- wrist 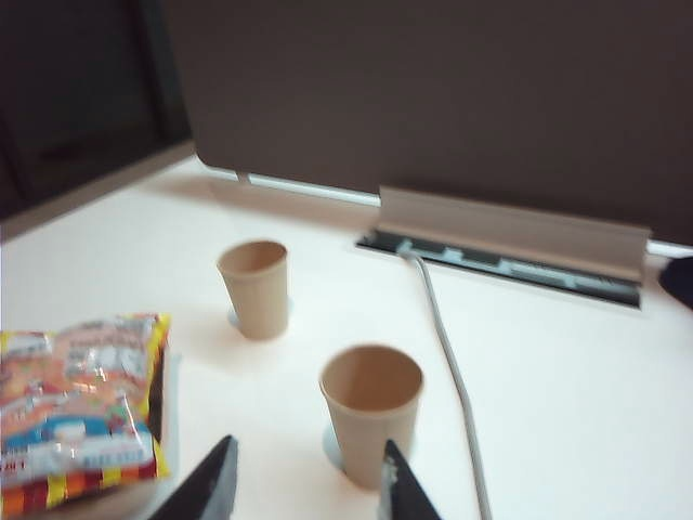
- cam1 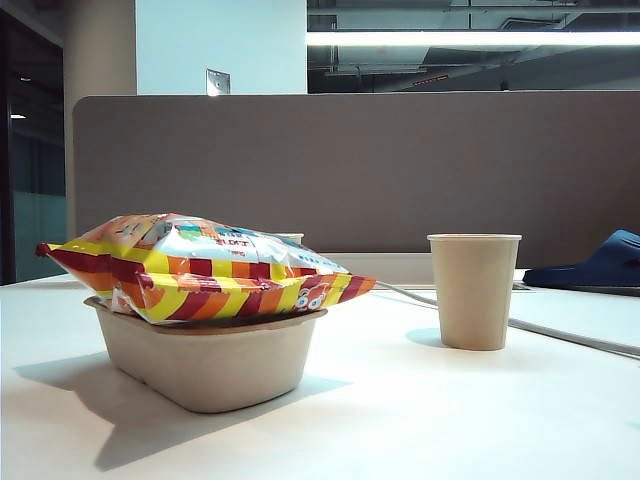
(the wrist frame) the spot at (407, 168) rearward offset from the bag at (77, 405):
42.0 centimeters
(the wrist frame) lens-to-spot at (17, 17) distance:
261.4 centimeters
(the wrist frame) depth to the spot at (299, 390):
47.9 centimeters
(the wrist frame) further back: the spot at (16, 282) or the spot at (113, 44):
the spot at (113, 44)
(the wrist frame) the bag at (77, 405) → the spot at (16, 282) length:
44.3 centimeters
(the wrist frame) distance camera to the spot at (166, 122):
354.9 centimeters
